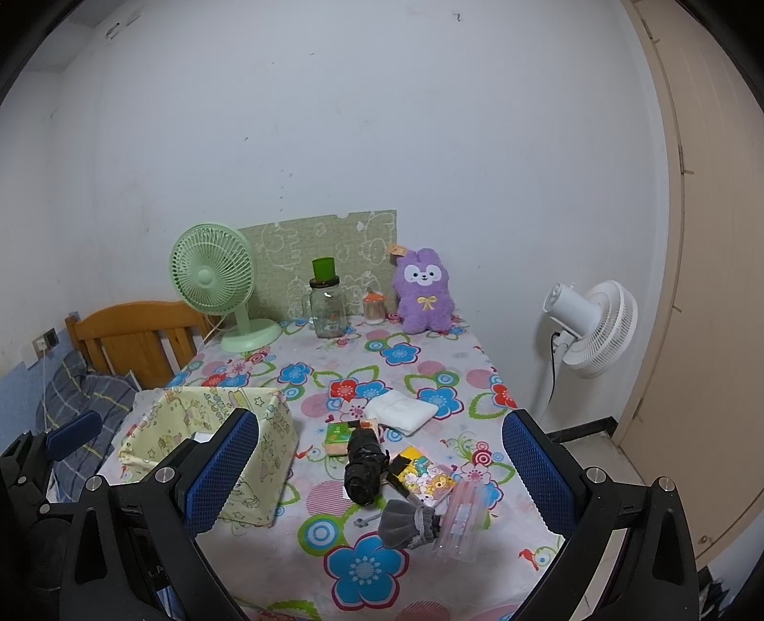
Operator: If fog creeps into the image from the bottom edge, which of the grey glove or the white floor fan is swallowed first? Format: JSON
Robot: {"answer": "the grey glove"}
Operator: Two claims: the white floor fan is to the left of the purple plush, or the white floor fan is to the right of the purple plush, from the camera's view. Which direction appears in the false claim: left or right? Format: JSON
Robot: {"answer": "left"}
Operator: Would the white floor fan get closer to the centre if the camera's view shifted left? Format: JSON
Robot: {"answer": "no"}
Operator: To approach the fabric box @ (181, 412), should a gripper at the image's centre head right or left in the picture? Format: JSON
Robot: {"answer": "left"}
Operator: Suppose a drawer is sized exactly for the grey glove. Could the purple plush go in it? Format: JSON
Robot: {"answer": "no"}
Operator: Working up from the photo's lower edge, would the grey glove be met sooner than the purple plush? Format: JSON
Robot: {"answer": "yes"}
